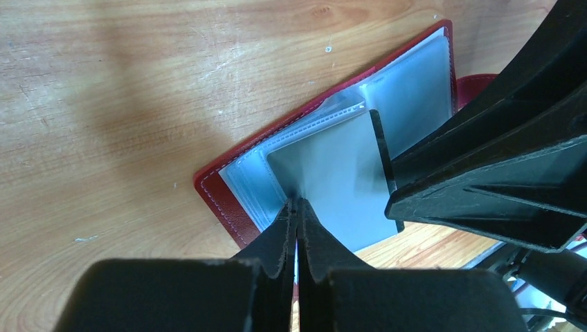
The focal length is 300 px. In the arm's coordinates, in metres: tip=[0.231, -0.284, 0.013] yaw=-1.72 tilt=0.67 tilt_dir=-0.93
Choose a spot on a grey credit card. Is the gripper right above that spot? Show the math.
Grey credit card: pixel (331, 169)
Spot straight below the gripper: (287, 195)
Offset right in the picture ≈ 0.018 m
Offset up in the picture ≈ 0.017 m
Picture right, in the arm's axes = (cos(yaw), sin(yaw)) = (cos(-1.72), sin(-1.72)) = (-0.149, -0.989)
Picture up, in the arm's axes = (-sin(yaw), cos(yaw)) = (0.989, -0.149)
Move = offset right × picture right + offset up × picture up = 0.018 × (-0.149, -0.989) + 0.017 × (0.989, -0.149) = (0.014, -0.020) m
Target = tip + move = (0.231, -0.284) + (0.014, -0.020) = (0.245, -0.304) m
Length of the move = √(0.014² + (-0.020)²) = 0.024 m
Lined up (within 0.02 m)? 0.024 ≥ 0.02, so no
